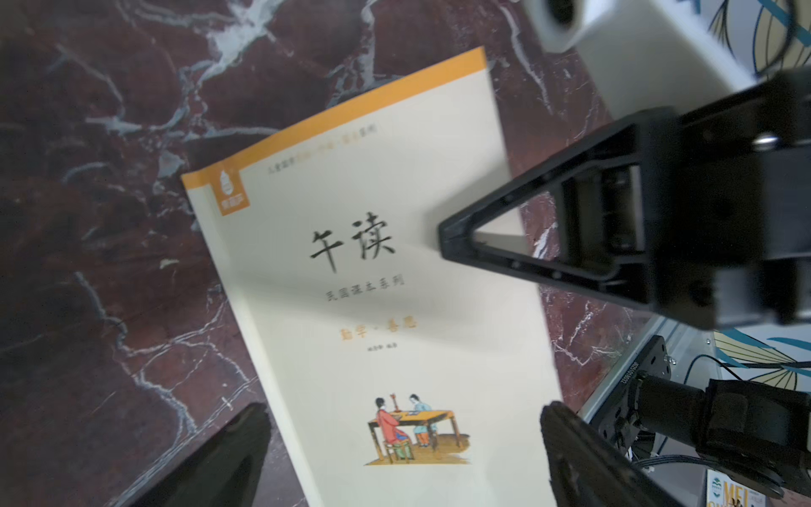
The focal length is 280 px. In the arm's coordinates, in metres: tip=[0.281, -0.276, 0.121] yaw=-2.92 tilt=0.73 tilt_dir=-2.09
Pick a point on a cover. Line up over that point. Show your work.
Cover: pixel (372, 307)
Going straight down, the gripper lands at: (340, 357)
Error right in the picture ≈ 0.011 m
Error up in the picture ≈ 0.026 m
Picture right, in the arm's axes = (cos(yaw), sin(yaw)) = (cos(-2.92), sin(-2.92)) = (-0.976, -0.220)
Picture up, in the arm's axes = (-sin(yaw), cos(yaw)) = (0.220, -0.976)
Move = error right × picture right + error up × picture up = 0.011 × (-0.976, -0.220) + 0.026 × (0.220, -0.976) = (-0.005, -0.028) m
Target = tip + move = (0.281, -0.276) + (-0.005, -0.028) = (0.276, -0.304) m
Length of the move = √((-0.005)² + (-0.028)²) = 0.028 m
Lined up already (within 0.02 m)? 0.028 ≥ 0.02, so no
